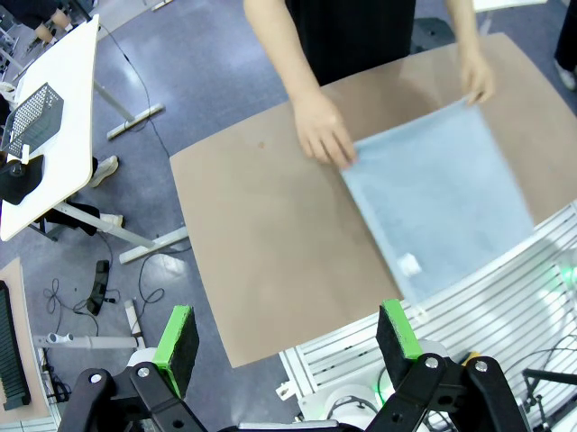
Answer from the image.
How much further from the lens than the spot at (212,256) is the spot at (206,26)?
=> Approx. 157.8 centimetres
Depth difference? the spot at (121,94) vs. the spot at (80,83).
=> Approx. 117.3 centimetres
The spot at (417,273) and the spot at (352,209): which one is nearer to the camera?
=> The spot at (417,273)
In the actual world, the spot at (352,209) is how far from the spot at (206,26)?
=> Approx. 242.7 centimetres
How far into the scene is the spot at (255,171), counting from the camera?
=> Approx. 82.1 centimetres
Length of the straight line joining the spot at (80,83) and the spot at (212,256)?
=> Approx. 105.5 centimetres
